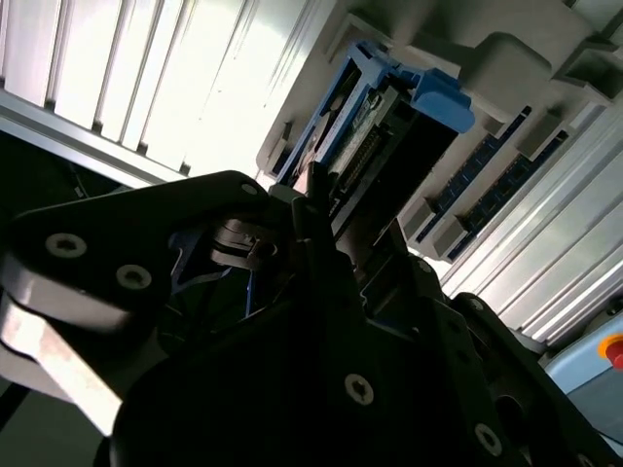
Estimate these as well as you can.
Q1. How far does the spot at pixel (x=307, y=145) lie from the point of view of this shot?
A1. 22.7 cm

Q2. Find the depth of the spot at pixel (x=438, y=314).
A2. 9.9 cm

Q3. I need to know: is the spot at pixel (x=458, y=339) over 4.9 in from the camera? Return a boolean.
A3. false

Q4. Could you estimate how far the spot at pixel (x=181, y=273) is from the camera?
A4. 9.9 cm

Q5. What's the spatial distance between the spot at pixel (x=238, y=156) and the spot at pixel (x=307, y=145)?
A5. 12.8 cm

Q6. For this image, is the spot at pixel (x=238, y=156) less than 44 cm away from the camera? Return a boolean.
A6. true

